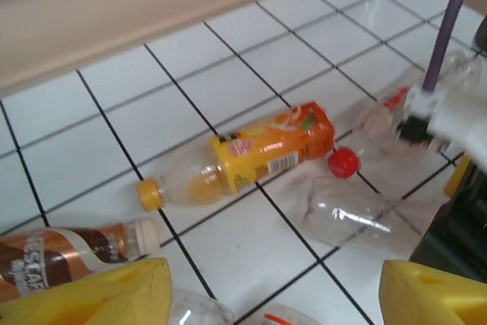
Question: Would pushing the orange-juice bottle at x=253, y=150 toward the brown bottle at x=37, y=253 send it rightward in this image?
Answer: no

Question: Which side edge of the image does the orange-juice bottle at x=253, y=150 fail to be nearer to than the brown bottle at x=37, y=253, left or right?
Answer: left

